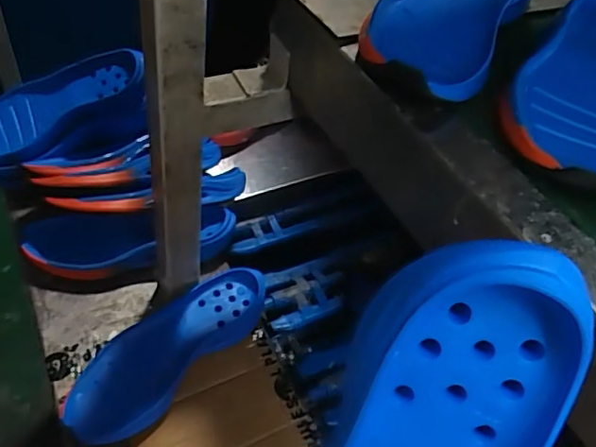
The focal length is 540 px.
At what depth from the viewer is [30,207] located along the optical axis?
737mm

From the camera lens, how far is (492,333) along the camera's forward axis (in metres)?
0.208

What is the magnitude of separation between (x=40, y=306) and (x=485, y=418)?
1.905ft

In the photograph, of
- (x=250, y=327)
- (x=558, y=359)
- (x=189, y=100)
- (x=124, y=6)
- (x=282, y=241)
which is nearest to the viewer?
(x=558, y=359)

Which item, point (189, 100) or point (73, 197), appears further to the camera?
point (73, 197)

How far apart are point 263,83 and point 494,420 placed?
362 mm

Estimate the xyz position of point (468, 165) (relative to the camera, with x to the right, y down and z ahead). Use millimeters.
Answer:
(106, -36, 333)

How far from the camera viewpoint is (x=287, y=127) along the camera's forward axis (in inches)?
35.82

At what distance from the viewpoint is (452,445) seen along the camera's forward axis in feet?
0.730

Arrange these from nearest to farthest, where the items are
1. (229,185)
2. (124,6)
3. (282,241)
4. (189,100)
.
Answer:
1. (189,100)
2. (229,185)
3. (282,241)
4. (124,6)

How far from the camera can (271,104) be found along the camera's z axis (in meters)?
0.497

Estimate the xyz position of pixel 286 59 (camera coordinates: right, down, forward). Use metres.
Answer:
(-0.010, -0.145, 0.467)

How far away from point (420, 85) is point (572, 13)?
175mm

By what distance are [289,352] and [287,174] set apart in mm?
298

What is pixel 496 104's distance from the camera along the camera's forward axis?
14.31 inches

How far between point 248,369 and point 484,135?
398 mm

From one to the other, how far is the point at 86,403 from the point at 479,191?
0.455 metres

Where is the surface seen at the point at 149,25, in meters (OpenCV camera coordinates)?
(-0.386, -0.514, 1.377)

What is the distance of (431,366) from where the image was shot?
21.3 cm

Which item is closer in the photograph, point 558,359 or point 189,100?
point 558,359

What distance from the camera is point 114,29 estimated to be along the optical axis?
4.640 feet

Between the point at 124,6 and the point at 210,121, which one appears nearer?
the point at 210,121

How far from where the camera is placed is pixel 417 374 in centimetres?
21.4
